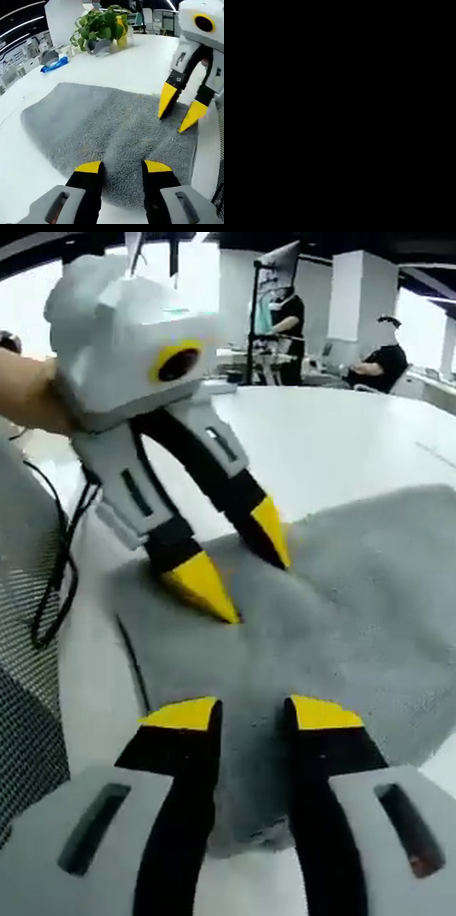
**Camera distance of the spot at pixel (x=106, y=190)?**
3.8 inches

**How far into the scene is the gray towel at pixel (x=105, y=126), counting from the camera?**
6.3 inches

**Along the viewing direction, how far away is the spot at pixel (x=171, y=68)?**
5.2 inches

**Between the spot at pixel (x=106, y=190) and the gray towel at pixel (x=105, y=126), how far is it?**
3.5 inches

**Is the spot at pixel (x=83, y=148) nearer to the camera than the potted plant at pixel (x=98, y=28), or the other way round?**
the spot at pixel (x=83, y=148)

